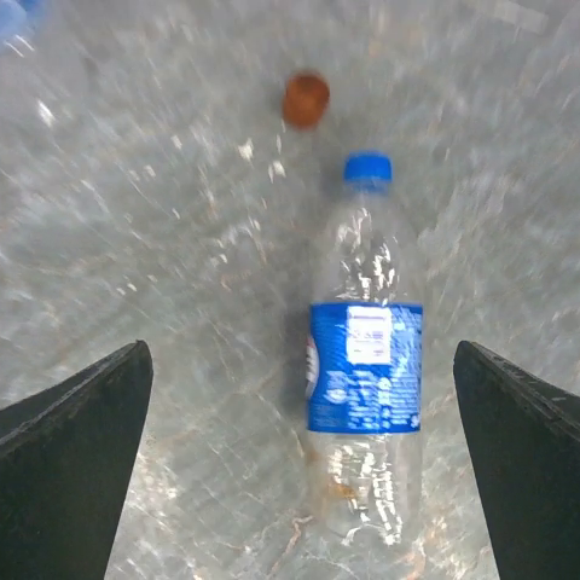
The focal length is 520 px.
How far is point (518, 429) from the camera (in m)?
0.105
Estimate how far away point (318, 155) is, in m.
0.360
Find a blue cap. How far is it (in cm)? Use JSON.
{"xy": [366, 166], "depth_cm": 33.0}
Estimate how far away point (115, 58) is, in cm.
34.5
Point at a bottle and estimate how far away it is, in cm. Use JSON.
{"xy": [366, 305], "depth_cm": 30.5}
